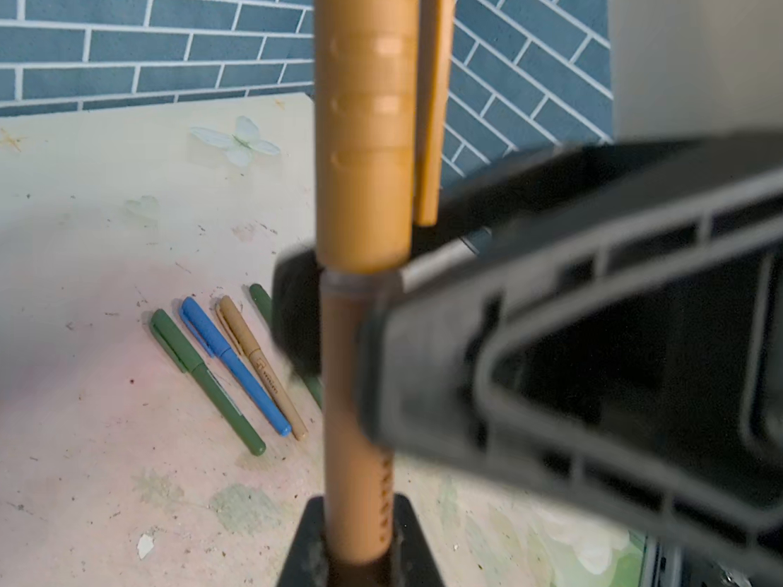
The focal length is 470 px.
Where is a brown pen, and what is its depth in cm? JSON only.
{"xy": [228, 312], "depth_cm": 41.6}
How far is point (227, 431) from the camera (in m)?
0.356
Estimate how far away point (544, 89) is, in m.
0.641
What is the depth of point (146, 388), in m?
0.349
